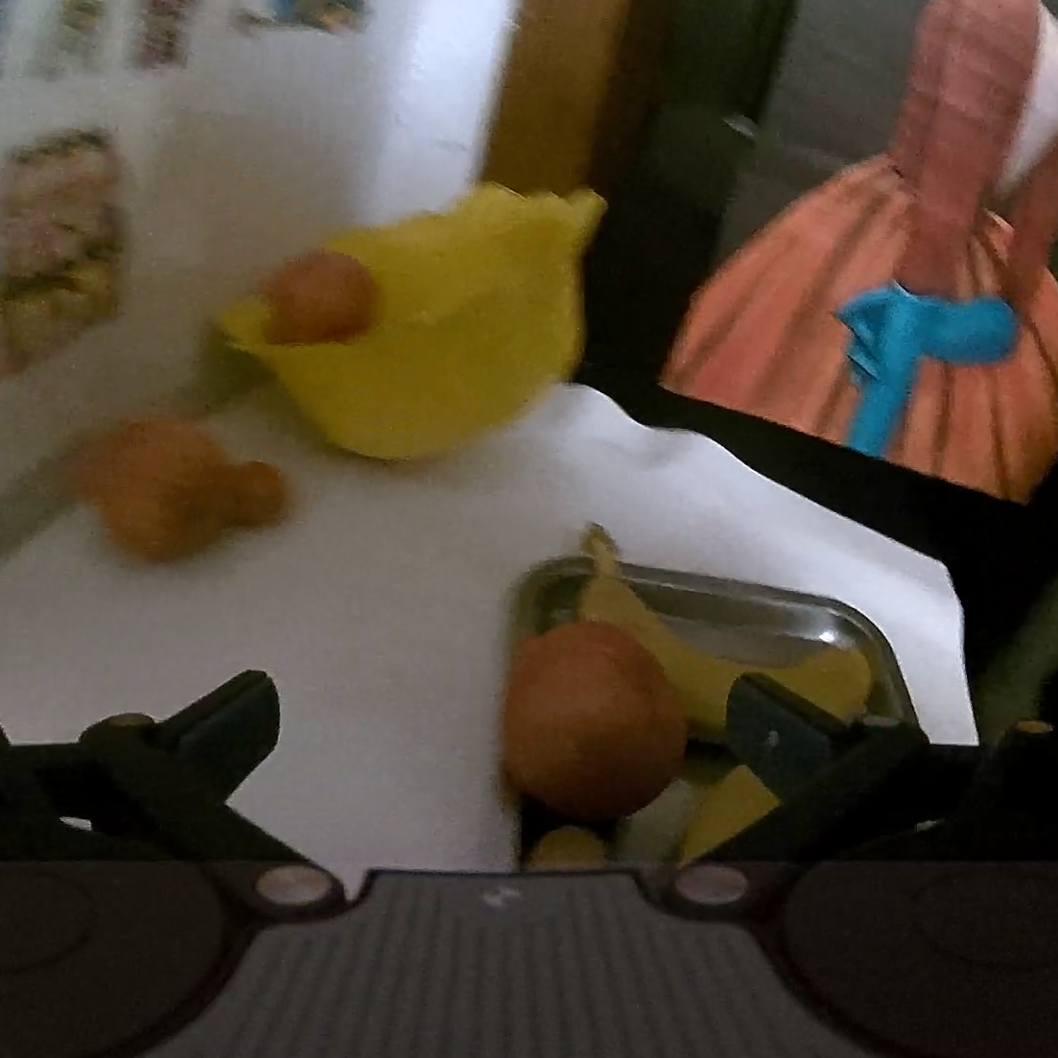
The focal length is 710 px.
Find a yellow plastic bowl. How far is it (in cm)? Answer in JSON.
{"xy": [478, 327], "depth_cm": 30.6}
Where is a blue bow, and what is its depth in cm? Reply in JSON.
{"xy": [899, 327], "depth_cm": 71.0}
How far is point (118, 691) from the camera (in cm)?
24.1
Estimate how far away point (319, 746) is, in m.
0.250
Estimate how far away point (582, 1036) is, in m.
0.039
